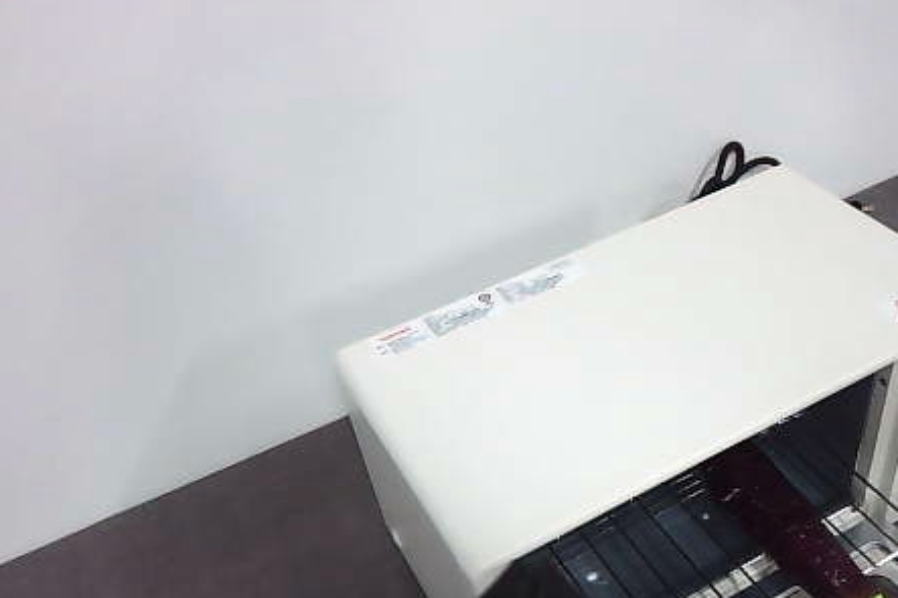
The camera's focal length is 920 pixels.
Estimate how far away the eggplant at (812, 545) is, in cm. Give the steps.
Real size: about 3.7 cm
Opposite edges: (784, 572), (828, 530)
Apparent size = sqrt((828 - 784)^2 + (572 - 530)^2) = 61 px
Depth = focal length * real size / apparent size = 920 * 3.7 / 61 = 55.8 cm
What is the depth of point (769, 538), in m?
0.57
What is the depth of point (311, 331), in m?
0.78
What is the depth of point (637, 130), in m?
0.82
